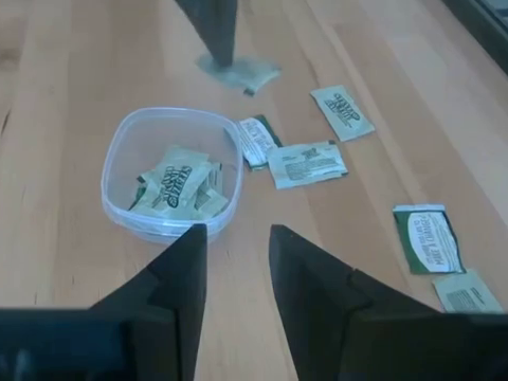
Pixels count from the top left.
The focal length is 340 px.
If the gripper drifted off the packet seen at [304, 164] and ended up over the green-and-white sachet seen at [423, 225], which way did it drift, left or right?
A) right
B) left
A
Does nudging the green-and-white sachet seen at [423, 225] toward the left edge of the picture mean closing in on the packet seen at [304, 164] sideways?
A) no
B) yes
B
